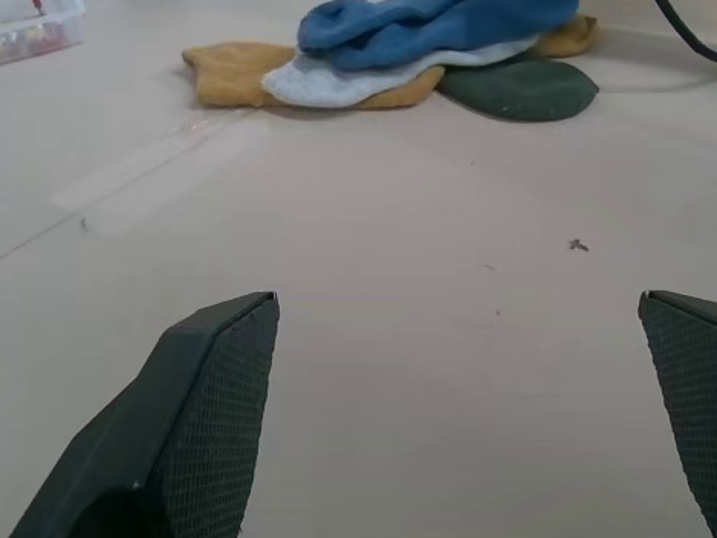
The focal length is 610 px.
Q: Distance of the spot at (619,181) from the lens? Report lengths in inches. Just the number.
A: 10.2
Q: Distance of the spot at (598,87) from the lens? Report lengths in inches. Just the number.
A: 13.1
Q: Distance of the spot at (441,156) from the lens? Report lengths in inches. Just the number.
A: 11.5
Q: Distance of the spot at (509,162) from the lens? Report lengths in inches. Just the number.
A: 11.1
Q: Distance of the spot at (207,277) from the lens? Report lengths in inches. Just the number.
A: 9.3
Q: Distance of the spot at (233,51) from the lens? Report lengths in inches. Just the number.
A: 15.9
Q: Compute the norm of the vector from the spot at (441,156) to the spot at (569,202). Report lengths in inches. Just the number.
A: 2.7
